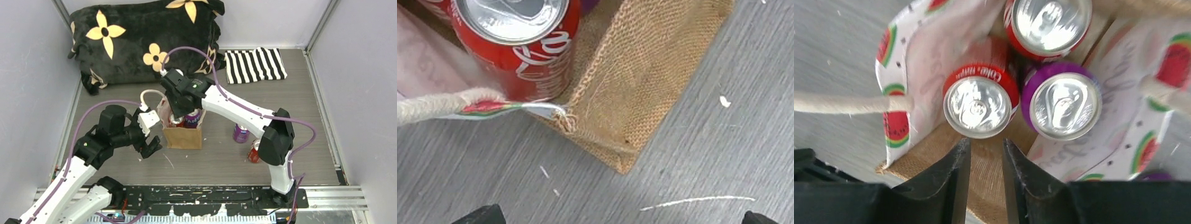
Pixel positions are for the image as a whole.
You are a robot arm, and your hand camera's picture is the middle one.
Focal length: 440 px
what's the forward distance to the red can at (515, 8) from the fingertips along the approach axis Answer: roughly 107 mm
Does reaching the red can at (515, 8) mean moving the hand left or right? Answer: left
